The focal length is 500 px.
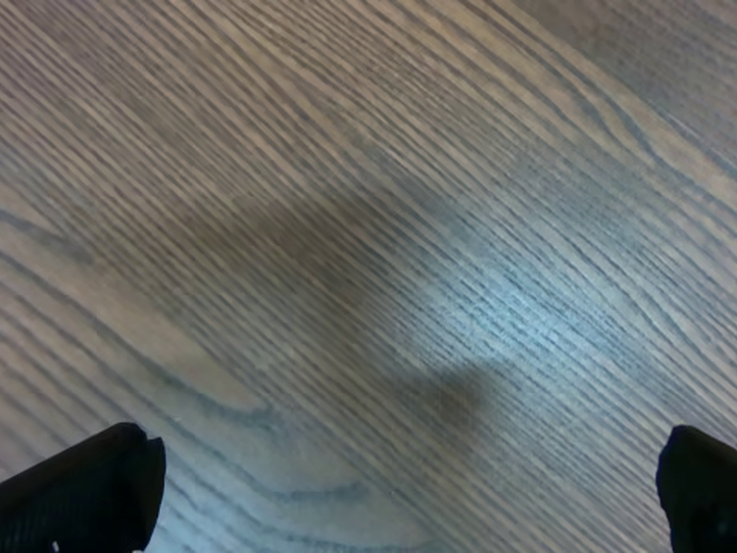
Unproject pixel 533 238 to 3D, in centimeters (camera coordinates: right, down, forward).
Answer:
(5.6, -1.3, 16.5)

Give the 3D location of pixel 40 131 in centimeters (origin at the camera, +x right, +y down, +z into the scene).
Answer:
(-11.0, -4.9, 17.2)

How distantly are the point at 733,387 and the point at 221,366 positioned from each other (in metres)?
0.170

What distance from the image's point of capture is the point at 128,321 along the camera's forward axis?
6.54 inches

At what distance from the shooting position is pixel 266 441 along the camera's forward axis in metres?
0.162

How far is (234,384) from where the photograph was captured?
164mm

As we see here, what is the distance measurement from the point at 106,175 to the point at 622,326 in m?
0.179

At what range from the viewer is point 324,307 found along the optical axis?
6.48 inches

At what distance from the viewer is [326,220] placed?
16.7 cm

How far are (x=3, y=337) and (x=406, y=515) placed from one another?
142 mm

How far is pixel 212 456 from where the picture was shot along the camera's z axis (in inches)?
6.37

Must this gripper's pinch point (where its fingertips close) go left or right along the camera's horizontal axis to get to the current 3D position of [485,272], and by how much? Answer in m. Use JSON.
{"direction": "right", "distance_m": 0.035}

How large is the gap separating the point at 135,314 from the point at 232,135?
67mm

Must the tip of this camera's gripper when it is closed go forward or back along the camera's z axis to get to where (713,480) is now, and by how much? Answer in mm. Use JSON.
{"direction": "back", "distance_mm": 23}

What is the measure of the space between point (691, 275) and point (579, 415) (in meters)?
0.061

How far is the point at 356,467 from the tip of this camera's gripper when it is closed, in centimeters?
7.1

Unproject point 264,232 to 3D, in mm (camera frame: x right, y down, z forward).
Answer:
(-34, -14, 167)

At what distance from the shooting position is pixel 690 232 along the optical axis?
0.537 ft

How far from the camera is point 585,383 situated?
6.32 inches

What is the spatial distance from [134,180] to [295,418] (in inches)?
3.75

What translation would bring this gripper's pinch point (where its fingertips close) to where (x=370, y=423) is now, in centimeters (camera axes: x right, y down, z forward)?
(-0.3, 1.4, 6.6)

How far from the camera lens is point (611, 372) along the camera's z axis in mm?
161
